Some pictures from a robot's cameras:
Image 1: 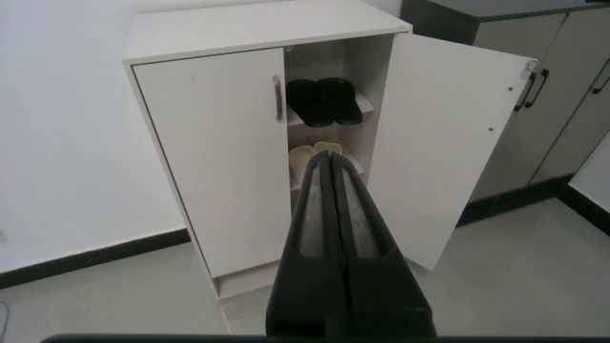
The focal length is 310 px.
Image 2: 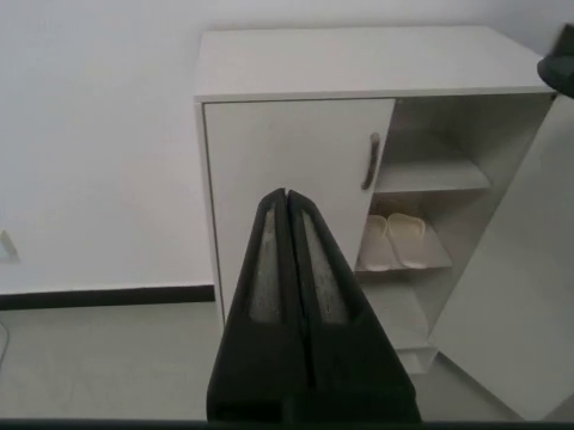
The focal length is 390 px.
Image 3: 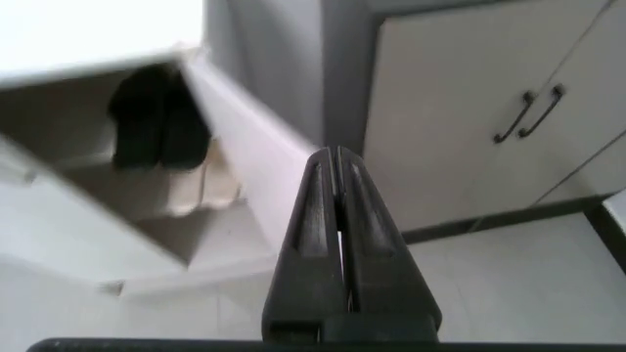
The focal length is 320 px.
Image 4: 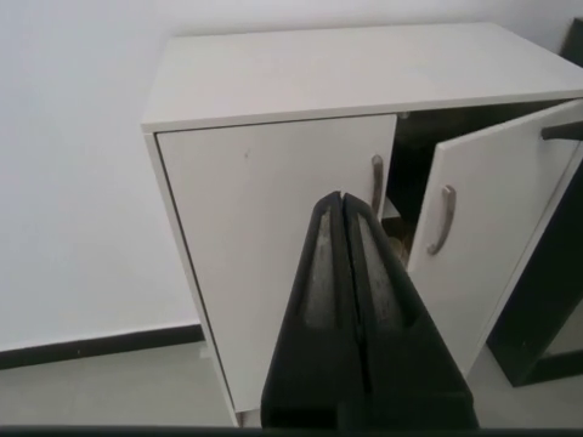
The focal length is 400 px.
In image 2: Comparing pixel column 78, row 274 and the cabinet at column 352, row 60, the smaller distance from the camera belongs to the cabinet at column 352, row 60.
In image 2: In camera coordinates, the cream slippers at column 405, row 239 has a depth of 74.9 cm.
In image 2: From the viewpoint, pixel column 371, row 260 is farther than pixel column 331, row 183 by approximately 21.7 cm.
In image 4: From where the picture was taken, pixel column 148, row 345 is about 88.3 cm away.
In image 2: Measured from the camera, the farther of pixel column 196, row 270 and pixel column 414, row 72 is pixel column 196, row 270.
